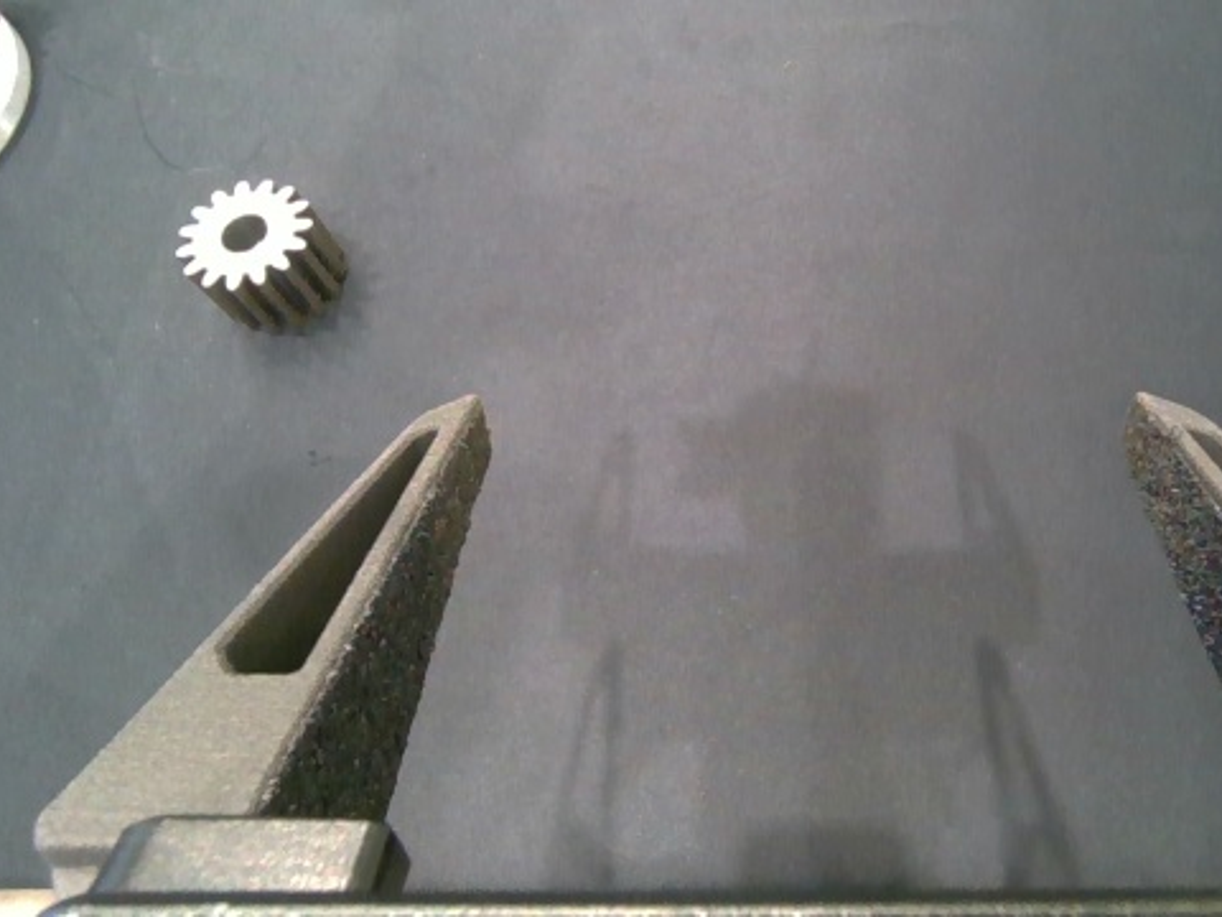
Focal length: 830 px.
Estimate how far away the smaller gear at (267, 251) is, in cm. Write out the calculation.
Actual size ≈ 4.1 cm
Edges: (216, 303), (310, 209)
Size in the image = √((310 - 216)² + (303 - 209)²) = 133 px
Depth = focal length × actual size / size in the image = 830 × 4.1 / 133 = 25.6 cm
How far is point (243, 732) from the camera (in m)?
0.070
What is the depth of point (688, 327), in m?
0.268
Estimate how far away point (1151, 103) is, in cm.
30.1
